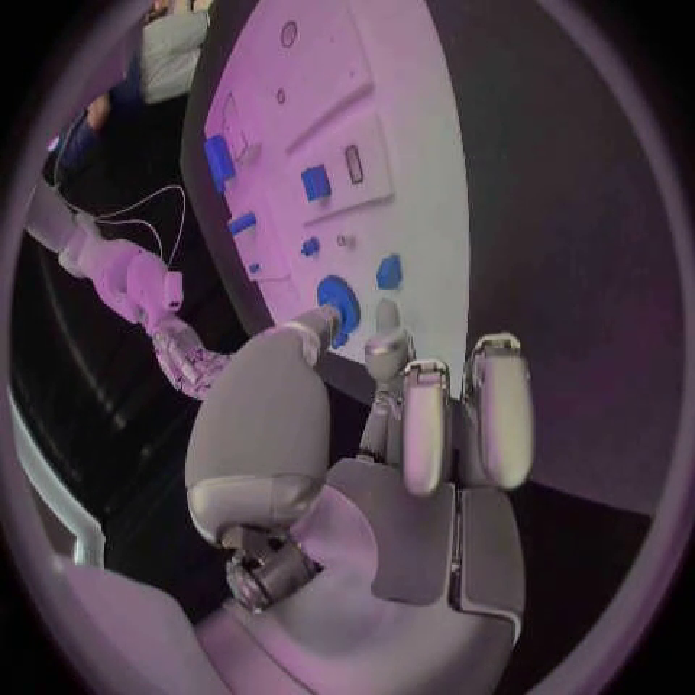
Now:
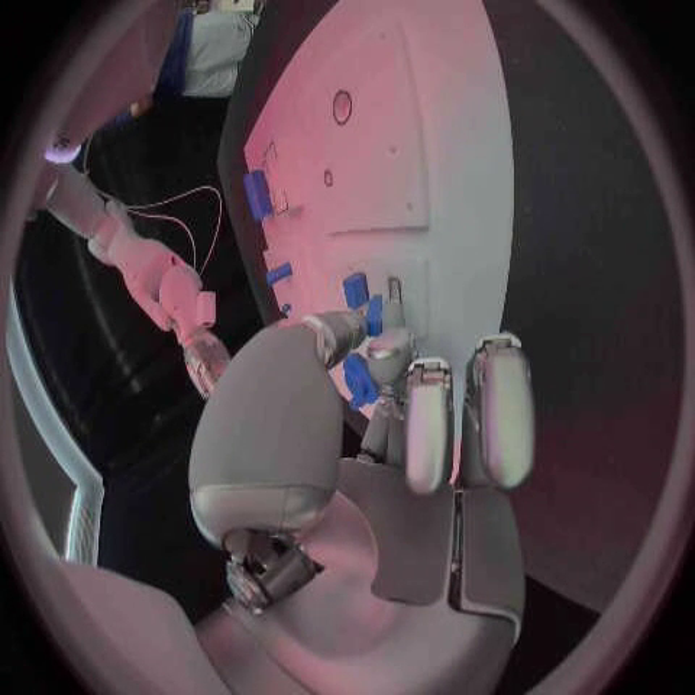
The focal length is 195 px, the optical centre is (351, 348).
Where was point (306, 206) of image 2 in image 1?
[264, 141]
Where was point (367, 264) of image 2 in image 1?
[322, 157]
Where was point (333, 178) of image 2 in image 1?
[285, 94]
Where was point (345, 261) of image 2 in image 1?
[303, 171]
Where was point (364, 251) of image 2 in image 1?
[319, 150]
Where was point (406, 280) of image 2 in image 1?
[359, 149]
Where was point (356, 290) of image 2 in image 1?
[314, 181]
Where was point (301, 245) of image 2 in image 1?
[262, 185]
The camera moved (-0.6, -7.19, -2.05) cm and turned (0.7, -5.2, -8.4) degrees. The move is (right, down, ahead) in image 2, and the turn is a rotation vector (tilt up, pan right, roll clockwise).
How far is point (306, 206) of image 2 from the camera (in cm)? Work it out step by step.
Match in image 1: (264, 141)
Lens distortion: too large to triangulate
Depth ≈ 18.9 cm
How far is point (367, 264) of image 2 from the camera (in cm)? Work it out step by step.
Match in image 1: (322, 157)
Lens distortion: too large to triangulate
Depth ≈ 15.7 cm
